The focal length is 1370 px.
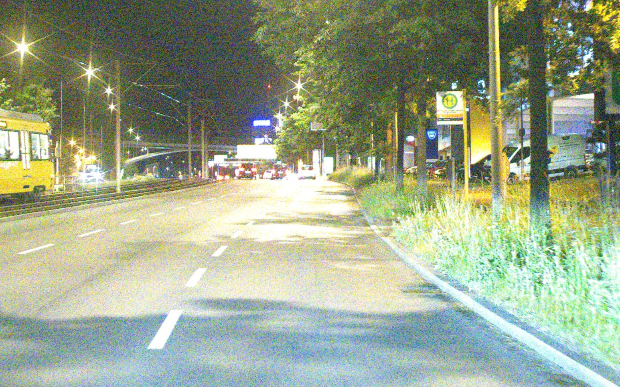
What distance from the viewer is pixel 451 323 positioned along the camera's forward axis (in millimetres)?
13775

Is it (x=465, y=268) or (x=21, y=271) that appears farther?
(x=21, y=271)

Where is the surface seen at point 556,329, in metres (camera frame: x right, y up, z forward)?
(2.13, -1.17, 11.90)

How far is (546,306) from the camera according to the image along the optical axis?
1303 centimetres

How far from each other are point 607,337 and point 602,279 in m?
2.36

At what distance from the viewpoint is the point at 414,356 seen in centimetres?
1125

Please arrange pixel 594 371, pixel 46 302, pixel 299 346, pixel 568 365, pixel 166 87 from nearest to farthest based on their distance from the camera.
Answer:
1. pixel 594 371
2. pixel 568 365
3. pixel 299 346
4. pixel 46 302
5. pixel 166 87

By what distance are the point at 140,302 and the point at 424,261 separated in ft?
22.2

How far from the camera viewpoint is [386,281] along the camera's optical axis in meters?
18.7

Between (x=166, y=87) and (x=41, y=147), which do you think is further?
(x=166, y=87)

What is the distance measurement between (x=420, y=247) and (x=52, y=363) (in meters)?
13.5

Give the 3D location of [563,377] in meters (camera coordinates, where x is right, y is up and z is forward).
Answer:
(1.90, -1.37, 10.29)

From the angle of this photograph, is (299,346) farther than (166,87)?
No

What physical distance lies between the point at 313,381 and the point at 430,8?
30.3m

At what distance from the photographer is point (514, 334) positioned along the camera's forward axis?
42.1ft

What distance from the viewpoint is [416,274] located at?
65.6 ft

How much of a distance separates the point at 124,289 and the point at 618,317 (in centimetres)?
773

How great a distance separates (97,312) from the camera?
1440 cm

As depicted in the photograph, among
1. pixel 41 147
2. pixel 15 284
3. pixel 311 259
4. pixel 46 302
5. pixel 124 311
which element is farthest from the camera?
pixel 41 147

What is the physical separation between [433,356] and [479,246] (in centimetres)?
735

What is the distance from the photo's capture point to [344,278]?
19.1 meters

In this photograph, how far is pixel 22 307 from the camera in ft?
49.1

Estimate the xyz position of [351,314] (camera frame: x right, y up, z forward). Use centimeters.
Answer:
(43, -126, 1447)
